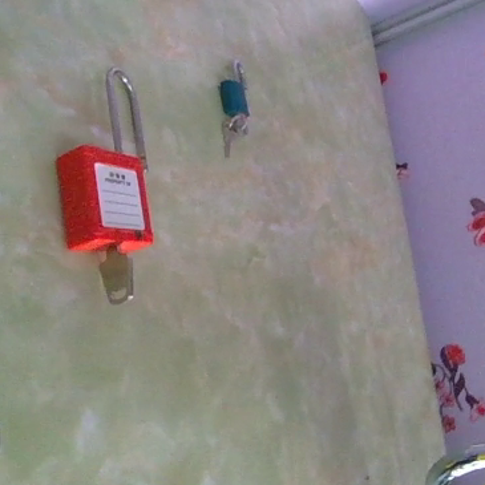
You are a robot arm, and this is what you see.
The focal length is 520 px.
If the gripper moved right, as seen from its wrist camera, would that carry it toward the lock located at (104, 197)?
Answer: no
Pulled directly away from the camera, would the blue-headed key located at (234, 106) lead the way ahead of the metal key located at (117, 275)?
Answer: yes
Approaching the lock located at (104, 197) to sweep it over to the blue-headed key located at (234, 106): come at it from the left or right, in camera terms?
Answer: left
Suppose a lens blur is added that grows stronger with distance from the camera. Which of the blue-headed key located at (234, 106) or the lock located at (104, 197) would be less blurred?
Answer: the lock
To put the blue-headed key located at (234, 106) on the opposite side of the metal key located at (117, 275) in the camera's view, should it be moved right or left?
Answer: left
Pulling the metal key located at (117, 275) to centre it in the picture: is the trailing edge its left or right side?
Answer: left
